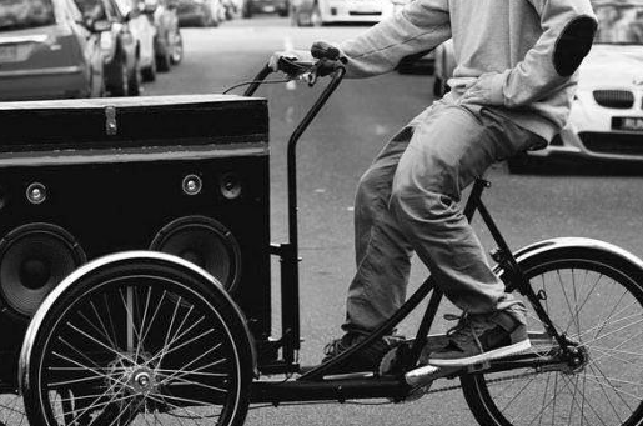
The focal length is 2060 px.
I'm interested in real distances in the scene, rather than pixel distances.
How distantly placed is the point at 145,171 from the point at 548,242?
1.23 metres

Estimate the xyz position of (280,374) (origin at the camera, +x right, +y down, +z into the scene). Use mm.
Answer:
(-120, 468, 6013)

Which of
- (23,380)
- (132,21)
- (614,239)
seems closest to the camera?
(23,380)

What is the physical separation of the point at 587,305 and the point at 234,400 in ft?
3.65

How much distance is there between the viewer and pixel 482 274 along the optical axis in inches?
231

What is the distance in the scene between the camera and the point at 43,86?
19.5 metres

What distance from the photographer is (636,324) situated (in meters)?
6.14

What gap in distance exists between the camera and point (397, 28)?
618cm

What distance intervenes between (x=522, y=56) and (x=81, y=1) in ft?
65.7

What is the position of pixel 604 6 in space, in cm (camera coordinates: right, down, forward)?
(240, -175, 1746)

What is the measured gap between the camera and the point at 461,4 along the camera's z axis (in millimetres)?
6000

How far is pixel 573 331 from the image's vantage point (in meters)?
6.16

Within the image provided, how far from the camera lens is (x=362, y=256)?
5.99 m

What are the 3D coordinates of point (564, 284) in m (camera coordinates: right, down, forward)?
(0.71, 0.21, 6.04)

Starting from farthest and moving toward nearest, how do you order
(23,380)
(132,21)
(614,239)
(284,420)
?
(132,21)
(614,239)
(284,420)
(23,380)

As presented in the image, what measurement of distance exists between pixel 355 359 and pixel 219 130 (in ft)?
2.53

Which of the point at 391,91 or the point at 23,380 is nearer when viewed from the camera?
the point at 23,380

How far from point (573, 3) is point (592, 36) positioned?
13cm

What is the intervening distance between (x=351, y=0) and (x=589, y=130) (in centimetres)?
3167

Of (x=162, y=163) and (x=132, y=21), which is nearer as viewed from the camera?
(x=162, y=163)

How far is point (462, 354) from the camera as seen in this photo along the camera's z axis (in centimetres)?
595

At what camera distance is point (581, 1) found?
227 inches

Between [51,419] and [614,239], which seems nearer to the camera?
[51,419]
